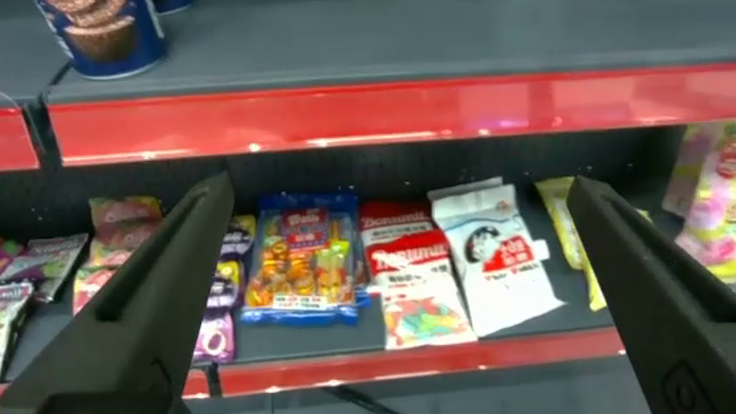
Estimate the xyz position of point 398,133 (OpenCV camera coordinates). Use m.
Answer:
(0.021, -0.050, 0.298)

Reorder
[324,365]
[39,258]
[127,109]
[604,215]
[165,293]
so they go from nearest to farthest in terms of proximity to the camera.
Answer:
[165,293] → [604,215] → [127,109] → [324,365] → [39,258]

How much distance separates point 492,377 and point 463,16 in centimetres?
82.4

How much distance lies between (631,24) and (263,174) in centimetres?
54.8

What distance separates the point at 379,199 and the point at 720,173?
0.495 meters

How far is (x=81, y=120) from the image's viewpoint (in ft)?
0.926

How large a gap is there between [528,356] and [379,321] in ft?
0.722

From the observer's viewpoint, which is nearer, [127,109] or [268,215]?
[127,109]

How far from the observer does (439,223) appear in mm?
672

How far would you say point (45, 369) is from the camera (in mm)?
66

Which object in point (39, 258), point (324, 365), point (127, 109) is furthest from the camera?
point (39, 258)

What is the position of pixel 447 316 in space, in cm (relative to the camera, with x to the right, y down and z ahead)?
(11.1, 15.3, 60.3)

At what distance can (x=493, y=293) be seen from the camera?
2.019 ft

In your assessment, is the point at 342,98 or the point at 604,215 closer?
the point at 604,215

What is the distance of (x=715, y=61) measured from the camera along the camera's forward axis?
29.8cm

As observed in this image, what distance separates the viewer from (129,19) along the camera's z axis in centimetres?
28.3

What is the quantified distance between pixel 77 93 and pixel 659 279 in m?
0.334

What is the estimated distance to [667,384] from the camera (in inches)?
3.22

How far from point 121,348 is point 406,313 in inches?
21.93

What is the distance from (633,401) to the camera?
0.917 metres

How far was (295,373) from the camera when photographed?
0.584 m

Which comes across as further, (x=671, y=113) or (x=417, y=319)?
(x=417, y=319)

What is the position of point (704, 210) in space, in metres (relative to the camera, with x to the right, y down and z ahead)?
(0.467, 0.005, 0.593)
